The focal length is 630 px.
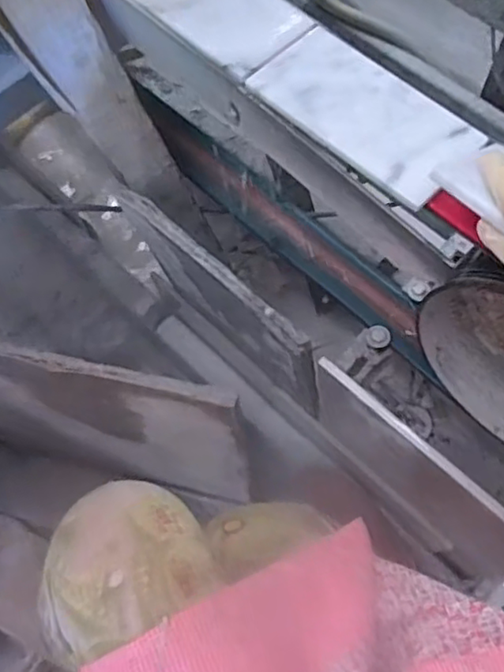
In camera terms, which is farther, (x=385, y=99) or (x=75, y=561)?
(x=385, y=99)

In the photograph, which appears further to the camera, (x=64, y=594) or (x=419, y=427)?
(x=419, y=427)

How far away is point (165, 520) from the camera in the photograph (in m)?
0.41

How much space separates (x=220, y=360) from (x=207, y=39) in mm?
599

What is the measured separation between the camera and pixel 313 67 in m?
0.56

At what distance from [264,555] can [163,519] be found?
0.18 meters

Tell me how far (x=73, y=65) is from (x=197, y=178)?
0.25 metres

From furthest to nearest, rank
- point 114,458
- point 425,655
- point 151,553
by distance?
point 114,458
point 425,655
point 151,553

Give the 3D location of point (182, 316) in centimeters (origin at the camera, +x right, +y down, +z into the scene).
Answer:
(-11.9, -3.5, 109.4)

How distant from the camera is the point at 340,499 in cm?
104.4

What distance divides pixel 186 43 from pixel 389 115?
0.688 ft

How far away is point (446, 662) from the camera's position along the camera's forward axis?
16.61 inches

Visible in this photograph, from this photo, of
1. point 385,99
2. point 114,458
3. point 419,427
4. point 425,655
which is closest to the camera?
point 425,655

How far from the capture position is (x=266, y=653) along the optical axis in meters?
0.40

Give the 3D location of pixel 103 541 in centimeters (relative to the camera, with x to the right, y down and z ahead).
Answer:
(-8.9, 12.3, 38.7)

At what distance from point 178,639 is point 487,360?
51.4 centimetres

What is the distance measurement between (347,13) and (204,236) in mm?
825

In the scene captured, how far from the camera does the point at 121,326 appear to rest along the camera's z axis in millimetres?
1278

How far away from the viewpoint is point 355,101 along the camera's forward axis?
1.806 ft

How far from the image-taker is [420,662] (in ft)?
1.41

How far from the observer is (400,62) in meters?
1.30

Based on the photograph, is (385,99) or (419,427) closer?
(385,99)

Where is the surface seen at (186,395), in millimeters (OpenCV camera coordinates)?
(-64, 58, 630)
